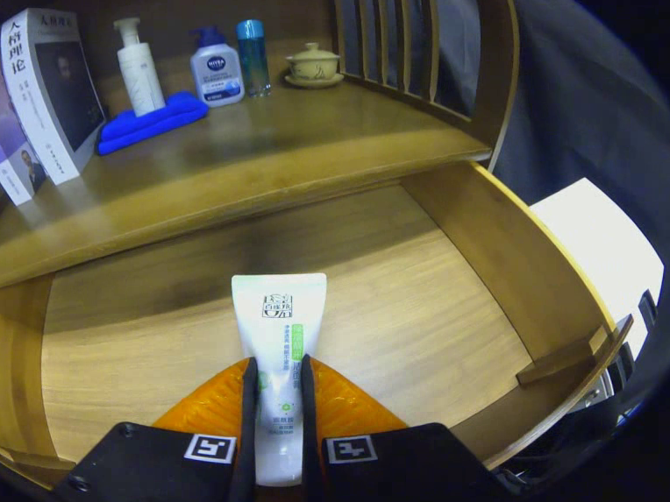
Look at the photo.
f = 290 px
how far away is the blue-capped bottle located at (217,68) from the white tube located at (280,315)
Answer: 13.0 inches
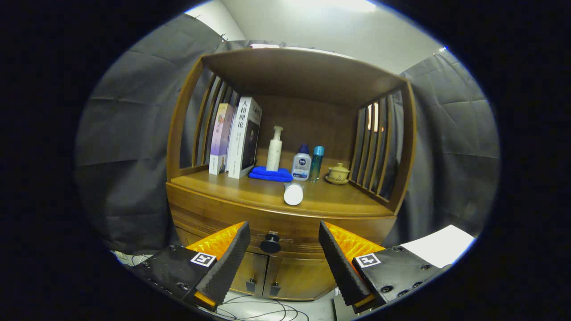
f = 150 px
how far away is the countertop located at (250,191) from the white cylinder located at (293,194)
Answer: 4.1 inches
